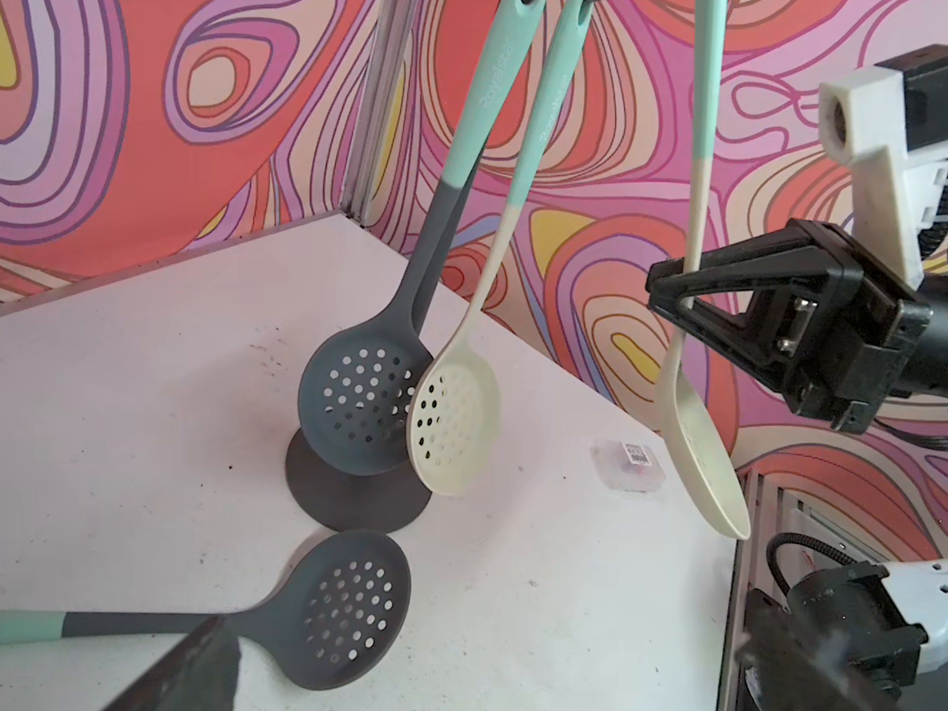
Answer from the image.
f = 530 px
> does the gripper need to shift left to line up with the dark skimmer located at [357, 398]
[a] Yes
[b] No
a
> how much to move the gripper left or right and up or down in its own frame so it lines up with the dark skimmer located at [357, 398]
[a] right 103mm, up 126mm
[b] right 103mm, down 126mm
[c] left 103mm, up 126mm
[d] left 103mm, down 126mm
d
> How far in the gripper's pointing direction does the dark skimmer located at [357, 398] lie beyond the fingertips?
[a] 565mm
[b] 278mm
b
